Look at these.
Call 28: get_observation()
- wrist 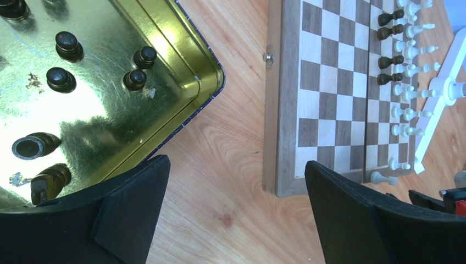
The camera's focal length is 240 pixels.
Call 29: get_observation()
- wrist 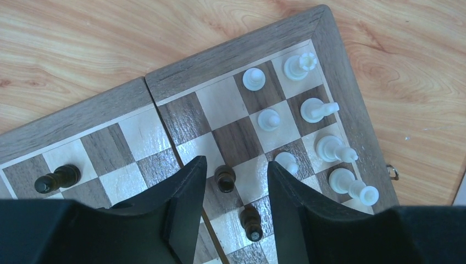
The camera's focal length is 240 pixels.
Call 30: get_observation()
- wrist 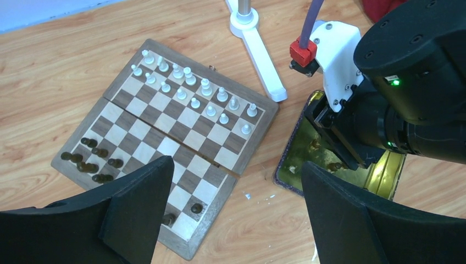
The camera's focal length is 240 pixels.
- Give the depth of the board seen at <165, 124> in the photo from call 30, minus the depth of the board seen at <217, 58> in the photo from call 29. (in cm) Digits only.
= 24.3
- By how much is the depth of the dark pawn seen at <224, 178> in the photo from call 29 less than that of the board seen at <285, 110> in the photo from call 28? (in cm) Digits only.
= 8.7
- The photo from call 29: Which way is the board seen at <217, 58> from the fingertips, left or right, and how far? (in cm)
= left 1.5
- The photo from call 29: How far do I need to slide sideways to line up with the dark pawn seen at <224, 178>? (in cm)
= left 0.7
